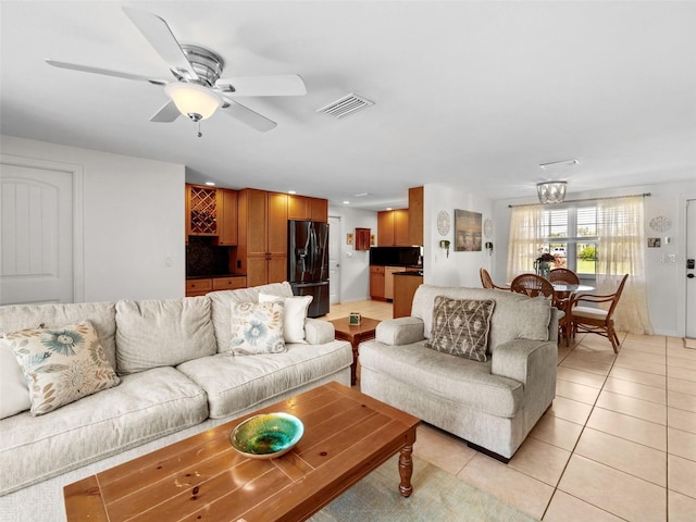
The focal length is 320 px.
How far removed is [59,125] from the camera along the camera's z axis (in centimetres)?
265

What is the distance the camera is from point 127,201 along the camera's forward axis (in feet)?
11.6

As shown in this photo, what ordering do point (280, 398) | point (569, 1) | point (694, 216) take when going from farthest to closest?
point (694, 216)
point (280, 398)
point (569, 1)

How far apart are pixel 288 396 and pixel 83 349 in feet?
4.03

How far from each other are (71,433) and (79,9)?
183 centimetres

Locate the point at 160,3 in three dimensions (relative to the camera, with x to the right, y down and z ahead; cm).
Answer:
(-77, -105, 133)

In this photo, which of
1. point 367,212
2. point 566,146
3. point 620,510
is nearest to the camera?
point 620,510

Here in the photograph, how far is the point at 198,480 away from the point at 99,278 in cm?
311

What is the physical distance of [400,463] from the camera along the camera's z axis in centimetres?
165

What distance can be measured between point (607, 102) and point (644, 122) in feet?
2.11

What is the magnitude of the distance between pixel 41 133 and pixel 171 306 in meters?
2.03

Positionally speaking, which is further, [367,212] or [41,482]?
[367,212]

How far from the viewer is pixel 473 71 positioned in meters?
1.81

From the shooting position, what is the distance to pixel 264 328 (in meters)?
2.46

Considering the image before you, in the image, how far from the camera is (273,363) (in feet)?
7.30

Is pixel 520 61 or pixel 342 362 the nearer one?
pixel 520 61

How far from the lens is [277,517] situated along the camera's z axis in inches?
39.9

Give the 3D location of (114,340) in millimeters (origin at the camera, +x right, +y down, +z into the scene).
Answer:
(-1513, 519, 2107)

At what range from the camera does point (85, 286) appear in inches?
131

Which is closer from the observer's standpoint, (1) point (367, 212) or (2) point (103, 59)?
(2) point (103, 59)

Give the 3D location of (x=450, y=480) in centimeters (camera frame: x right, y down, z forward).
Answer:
(56, 120, 178)

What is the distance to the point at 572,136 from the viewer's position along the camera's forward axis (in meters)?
2.83

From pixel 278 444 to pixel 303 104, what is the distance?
2.04m
